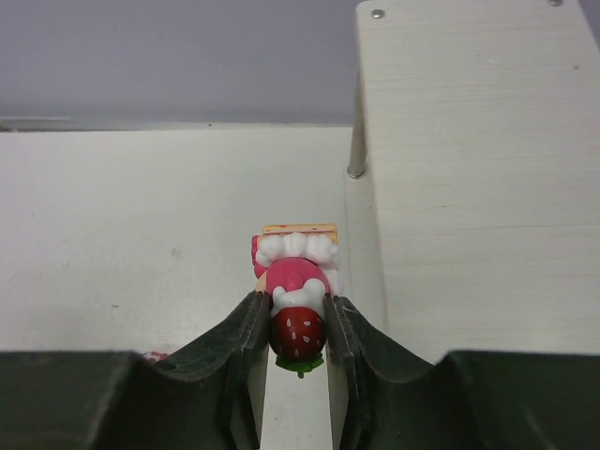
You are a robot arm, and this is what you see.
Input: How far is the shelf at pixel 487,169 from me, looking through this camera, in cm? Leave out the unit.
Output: 27.5
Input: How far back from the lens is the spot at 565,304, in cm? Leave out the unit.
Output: 23.5
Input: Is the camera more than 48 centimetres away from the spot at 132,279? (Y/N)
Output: Y
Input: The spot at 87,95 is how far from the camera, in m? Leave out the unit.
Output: 0.719
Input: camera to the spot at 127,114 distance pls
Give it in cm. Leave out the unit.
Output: 75.7
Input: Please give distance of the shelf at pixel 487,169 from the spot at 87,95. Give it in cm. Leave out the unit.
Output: 74.3
